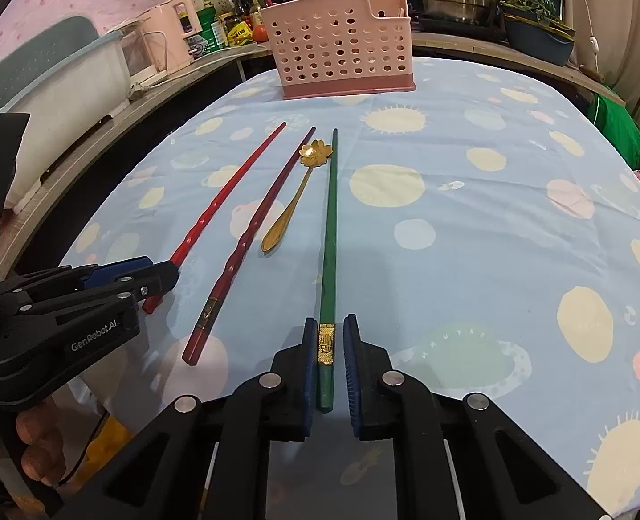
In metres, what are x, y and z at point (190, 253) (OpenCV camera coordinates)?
(-0.093, -0.004, 0.183)

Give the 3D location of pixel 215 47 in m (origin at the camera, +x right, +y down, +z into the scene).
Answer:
(-0.359, -0.705, 0.671)

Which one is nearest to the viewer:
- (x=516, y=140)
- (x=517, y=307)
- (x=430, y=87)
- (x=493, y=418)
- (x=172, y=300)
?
(x=493, y=418)

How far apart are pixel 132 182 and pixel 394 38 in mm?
383

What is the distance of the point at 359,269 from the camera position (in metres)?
0.148

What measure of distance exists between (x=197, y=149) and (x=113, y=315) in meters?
0.269

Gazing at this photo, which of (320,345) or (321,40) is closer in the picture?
(320,345)

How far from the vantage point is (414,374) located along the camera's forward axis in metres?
0.108

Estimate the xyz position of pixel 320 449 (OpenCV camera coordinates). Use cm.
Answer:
(0.0, 7.9, 9.5)

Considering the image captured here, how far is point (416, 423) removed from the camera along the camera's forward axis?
0.054 m

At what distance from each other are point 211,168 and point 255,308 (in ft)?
0.589

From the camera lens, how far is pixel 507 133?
0.676ft

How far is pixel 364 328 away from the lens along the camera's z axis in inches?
5.01

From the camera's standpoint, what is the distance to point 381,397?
6.8 centimetres

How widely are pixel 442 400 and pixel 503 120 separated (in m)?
0.295

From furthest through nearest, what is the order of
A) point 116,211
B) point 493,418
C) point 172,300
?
point 116,211
point 172,300
point 493,418

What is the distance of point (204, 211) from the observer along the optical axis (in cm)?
20.8

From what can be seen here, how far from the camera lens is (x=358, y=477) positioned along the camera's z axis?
0.278ft

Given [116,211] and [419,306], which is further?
[116,211]

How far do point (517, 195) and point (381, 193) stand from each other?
0.335ft

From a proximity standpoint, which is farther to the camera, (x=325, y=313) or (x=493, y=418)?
(x=325, y=313)

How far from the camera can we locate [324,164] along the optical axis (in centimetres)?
21.8

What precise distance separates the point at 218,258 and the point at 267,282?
0.150 feet
